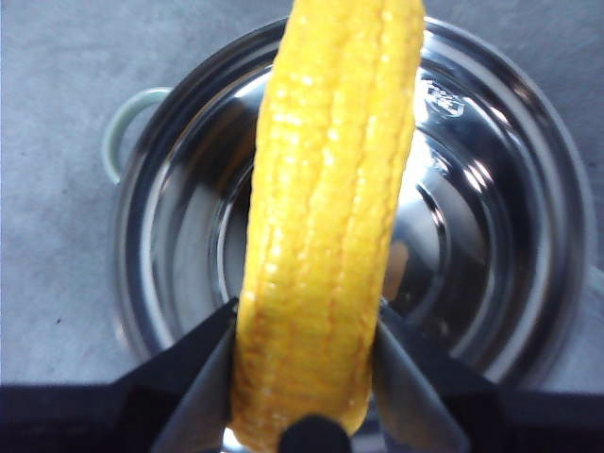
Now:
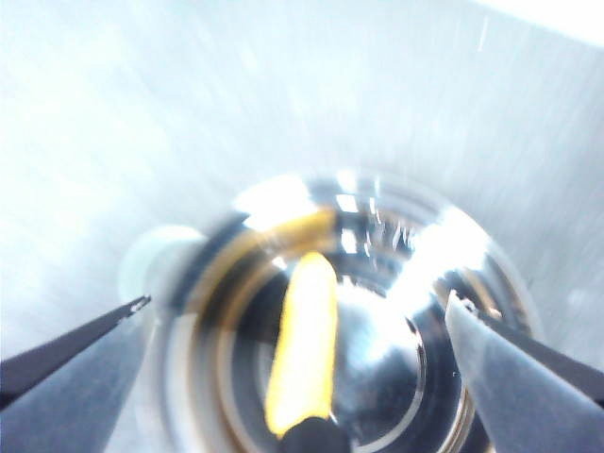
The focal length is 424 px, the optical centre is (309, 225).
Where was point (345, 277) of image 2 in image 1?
hidden
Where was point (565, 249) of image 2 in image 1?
out of view
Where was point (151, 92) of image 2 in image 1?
out of view
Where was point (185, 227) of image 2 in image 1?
hidden
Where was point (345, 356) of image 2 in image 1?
hidden
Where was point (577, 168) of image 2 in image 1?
out of view
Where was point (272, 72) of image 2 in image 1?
out of view
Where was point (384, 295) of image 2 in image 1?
hidden
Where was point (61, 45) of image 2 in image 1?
out of view
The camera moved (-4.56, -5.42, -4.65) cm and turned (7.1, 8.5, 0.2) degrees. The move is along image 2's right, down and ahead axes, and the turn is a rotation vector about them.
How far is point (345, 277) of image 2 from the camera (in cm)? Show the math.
Same point in image 1: hidden, so can't triangulate
Estimated depth ≈ 35.7 cm
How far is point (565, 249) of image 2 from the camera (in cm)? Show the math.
Same point in image 1: out of view, so can't triangulate
Estimated depth ≈ 39.0 cm
